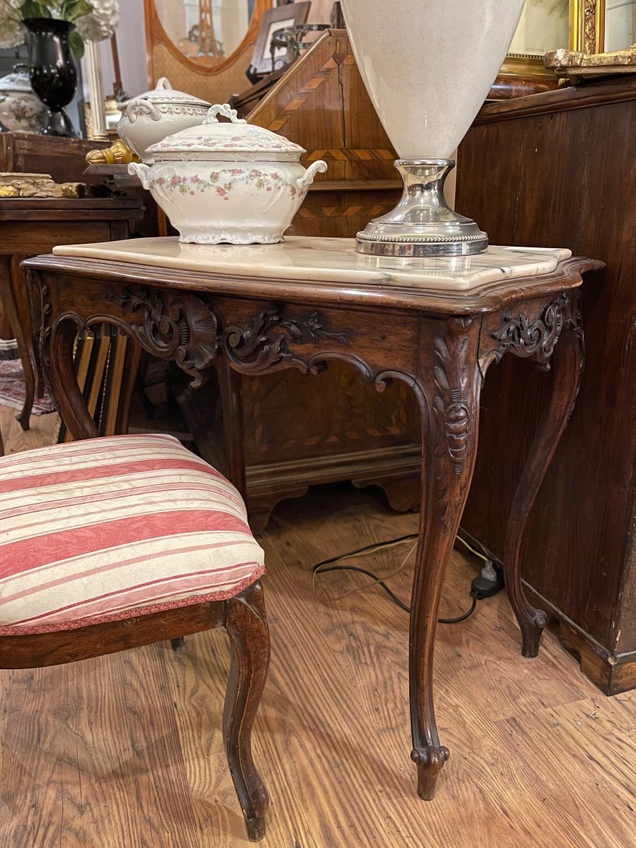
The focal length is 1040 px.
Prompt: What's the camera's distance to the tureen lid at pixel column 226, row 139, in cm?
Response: 169.9 cm

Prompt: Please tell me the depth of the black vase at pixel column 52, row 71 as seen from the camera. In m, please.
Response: 3.165 m

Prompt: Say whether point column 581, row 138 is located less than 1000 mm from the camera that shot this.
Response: no

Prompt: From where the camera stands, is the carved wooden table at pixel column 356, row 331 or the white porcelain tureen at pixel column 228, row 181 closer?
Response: the carved wooden table

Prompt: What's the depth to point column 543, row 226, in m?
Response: 1.890 m

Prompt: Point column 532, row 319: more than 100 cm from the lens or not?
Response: yes

